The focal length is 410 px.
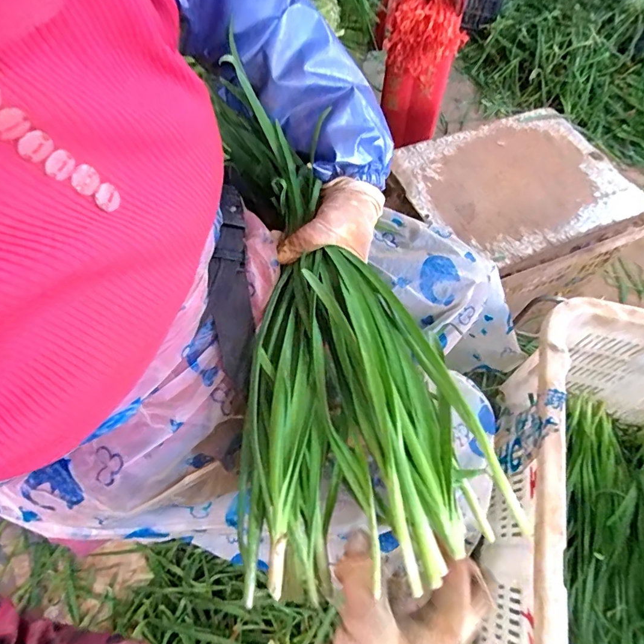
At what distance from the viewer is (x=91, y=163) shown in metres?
0.19

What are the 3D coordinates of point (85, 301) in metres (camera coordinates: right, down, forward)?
(-0.112, -0.010, 0.195)

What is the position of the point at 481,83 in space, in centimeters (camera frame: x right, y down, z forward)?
(49.1, -73.3, 126.4)

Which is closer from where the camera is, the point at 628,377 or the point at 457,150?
the point at 628,377

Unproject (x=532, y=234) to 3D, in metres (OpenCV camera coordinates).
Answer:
(0.357, -0.149, 0.699)

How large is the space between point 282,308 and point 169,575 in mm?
568

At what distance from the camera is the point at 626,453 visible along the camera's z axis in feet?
2.32

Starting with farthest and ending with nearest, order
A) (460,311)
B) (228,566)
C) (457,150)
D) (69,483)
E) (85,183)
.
(457,150)
(228,566)
(460,311)
(69,483)
(85,183)

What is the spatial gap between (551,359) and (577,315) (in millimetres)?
96

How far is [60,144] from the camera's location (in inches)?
6.62

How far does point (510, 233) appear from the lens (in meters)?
0.71

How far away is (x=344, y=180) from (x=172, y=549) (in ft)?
2.16

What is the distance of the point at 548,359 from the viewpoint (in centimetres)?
51.8

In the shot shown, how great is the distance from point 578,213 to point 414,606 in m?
0.72

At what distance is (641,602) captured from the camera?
559 mm

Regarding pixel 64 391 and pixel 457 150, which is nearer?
pixel 64 391

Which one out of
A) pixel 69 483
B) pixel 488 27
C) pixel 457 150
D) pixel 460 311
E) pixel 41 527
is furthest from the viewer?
pixel 488 27

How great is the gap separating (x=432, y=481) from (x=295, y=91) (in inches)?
12.54

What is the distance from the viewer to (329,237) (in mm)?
351

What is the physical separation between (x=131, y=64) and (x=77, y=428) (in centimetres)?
18.7

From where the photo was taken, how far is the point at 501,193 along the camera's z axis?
2.458 ft

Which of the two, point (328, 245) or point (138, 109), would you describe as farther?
point (328, 245)

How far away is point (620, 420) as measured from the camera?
0.75m
